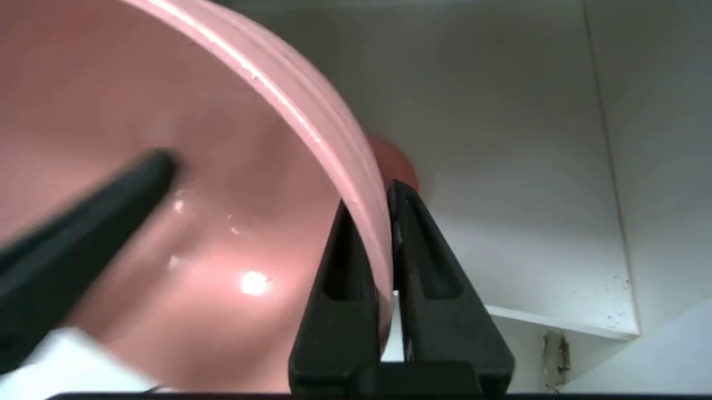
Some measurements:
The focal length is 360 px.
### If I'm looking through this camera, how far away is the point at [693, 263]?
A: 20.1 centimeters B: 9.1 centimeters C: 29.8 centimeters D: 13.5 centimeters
A

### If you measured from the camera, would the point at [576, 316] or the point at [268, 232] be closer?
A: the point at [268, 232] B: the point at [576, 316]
A

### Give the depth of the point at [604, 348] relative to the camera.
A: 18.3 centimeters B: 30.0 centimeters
B

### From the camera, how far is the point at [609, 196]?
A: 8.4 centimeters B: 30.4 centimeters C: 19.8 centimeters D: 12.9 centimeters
B

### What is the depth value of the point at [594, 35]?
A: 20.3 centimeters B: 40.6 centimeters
B

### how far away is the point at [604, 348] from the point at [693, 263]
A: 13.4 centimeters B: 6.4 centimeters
A

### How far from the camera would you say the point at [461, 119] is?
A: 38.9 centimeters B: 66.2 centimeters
A

